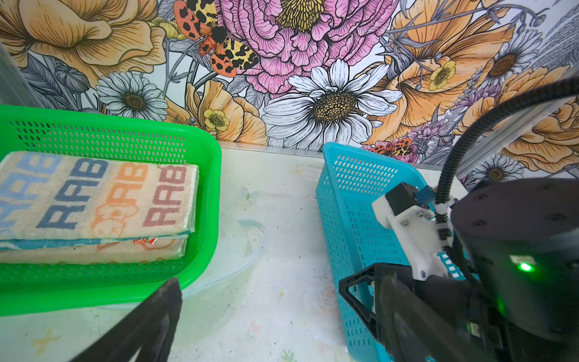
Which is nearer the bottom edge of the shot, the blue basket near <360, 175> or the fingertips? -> the fingertips
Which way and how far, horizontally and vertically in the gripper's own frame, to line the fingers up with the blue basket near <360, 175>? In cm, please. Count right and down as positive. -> (18.4, 12.2)
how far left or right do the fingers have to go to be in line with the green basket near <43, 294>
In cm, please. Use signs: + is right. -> -22.5
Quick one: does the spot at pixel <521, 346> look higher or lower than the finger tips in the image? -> lower
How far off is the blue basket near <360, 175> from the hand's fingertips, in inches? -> 16.3
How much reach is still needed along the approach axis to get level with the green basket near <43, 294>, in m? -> 0.066
